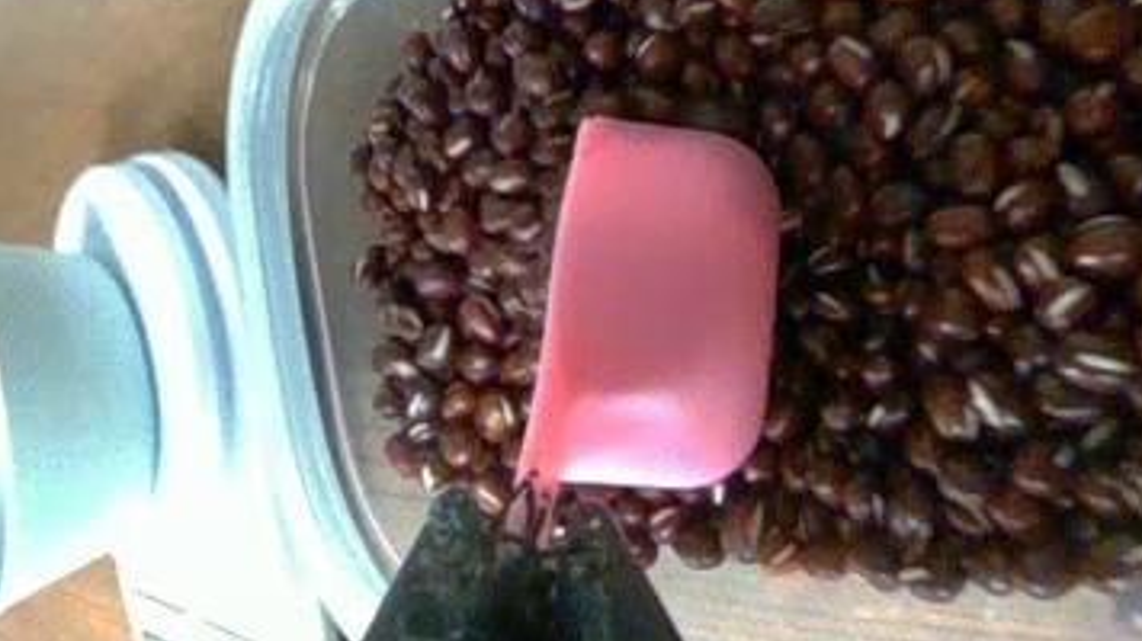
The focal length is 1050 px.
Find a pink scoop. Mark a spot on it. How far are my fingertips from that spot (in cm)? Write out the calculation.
Where the fingertips would meet: pixel (540, 553), depth ≈ 9.5 cm
Pink scoop: pixel (649, 408), depth ≈ 11.4 cm
Ahead = object depth - fingertip depth = 11.4 - 9.5 = 1.9 cm
Right of the fingertips ≈ 1.2 cm
Down from the fingertips ≈ -0.9 cm
Distance = √(ahead² + right² + down²) = √(1.9² + 1.2² + (-0.9)²) = 2.4 cm
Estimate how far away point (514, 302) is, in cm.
16.3
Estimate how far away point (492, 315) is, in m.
0.166
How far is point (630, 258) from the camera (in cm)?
11.6
